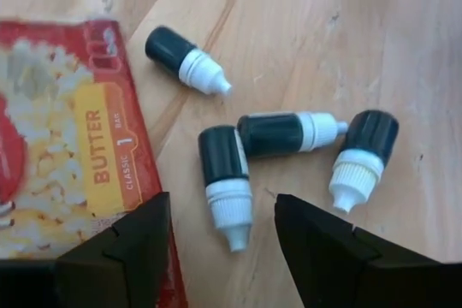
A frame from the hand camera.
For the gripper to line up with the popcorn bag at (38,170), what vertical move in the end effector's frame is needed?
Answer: 0.016 meters up
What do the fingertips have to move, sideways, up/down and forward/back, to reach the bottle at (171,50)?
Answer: 0.021 meters to the left, then 0.056 meters up, then 0.040 meters forward
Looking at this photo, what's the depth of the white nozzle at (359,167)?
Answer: 0.100 meters
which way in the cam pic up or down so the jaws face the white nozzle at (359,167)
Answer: up
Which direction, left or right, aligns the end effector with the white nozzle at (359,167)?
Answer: right
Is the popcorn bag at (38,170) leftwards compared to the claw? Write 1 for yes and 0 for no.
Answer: 1
